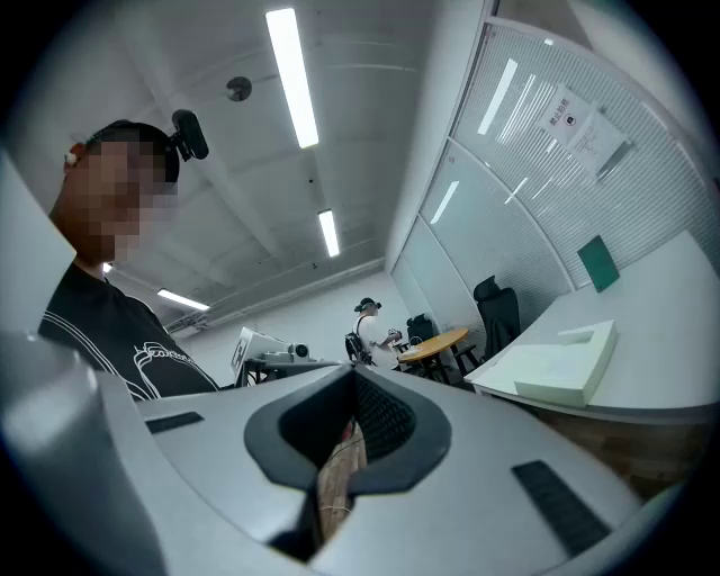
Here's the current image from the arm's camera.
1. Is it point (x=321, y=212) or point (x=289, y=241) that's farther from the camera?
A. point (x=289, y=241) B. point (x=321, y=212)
A.
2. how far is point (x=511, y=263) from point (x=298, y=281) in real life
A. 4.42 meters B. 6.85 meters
A.
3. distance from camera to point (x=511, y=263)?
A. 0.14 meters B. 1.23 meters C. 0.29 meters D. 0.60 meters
B.
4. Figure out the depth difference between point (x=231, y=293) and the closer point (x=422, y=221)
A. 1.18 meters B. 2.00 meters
B.
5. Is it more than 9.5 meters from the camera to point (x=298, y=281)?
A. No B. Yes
A.
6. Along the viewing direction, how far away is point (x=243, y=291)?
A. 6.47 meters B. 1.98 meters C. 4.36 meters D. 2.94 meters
C.
